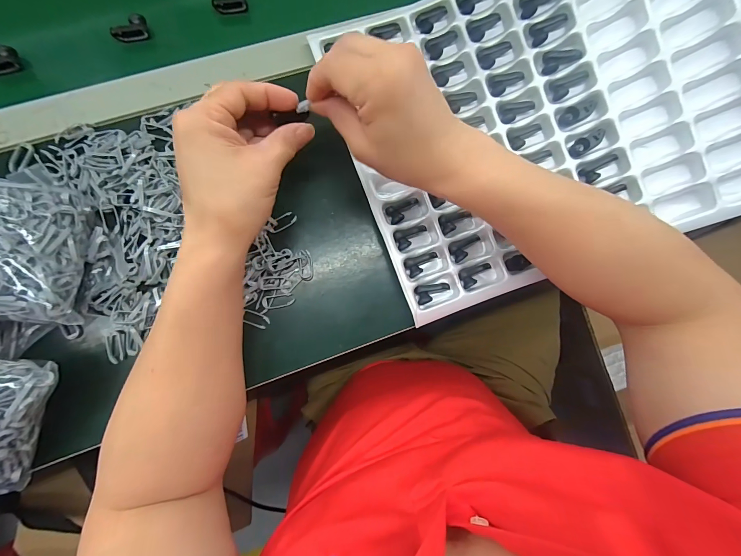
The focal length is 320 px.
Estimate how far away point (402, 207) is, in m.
0.332
